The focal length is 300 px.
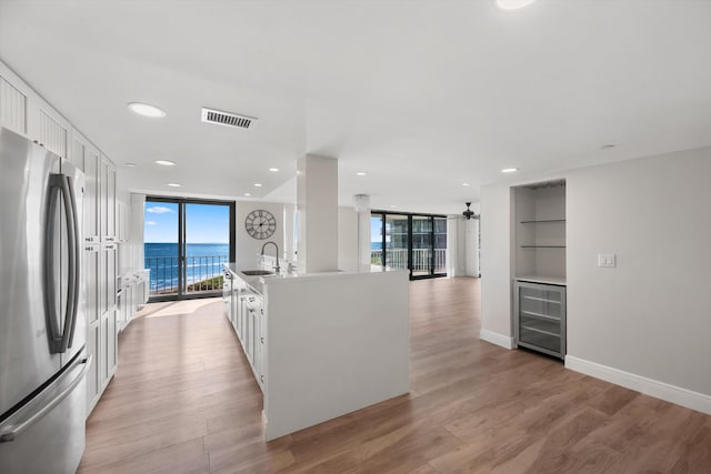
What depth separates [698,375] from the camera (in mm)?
2494

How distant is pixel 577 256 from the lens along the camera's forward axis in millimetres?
3281

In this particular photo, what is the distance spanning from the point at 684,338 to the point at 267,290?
3556 mm

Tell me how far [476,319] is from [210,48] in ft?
17.1

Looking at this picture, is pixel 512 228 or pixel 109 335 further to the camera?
pixel 512 228

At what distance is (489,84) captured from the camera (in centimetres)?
150

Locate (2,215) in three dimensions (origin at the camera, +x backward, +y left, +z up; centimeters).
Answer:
(-110, 131, 8)

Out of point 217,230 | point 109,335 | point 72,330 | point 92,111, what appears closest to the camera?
point 72,330

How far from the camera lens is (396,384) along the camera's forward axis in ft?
8.63

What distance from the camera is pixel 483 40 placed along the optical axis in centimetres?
116

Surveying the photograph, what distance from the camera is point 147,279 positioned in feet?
19.0

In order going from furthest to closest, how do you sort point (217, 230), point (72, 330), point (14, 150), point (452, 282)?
point (452, 282) → point (217, 230) → point (72, 330) → point (14, 150)

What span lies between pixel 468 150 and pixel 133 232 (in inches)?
231

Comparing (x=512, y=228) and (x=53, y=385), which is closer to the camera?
(x=53, y=385)

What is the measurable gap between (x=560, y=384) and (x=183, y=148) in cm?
420

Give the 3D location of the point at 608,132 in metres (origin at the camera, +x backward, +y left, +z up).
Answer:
(-2.16, -1.85, 0.76)

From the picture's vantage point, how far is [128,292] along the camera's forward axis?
4.47 meters

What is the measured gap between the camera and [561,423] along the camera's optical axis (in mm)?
2248

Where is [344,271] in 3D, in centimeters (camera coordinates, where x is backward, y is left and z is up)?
(-273, 10, -32)

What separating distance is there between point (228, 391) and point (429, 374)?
6.41 ft

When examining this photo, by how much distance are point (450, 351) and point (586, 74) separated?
317cm

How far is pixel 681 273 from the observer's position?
2.59 m

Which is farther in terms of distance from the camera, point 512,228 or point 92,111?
point 512,228
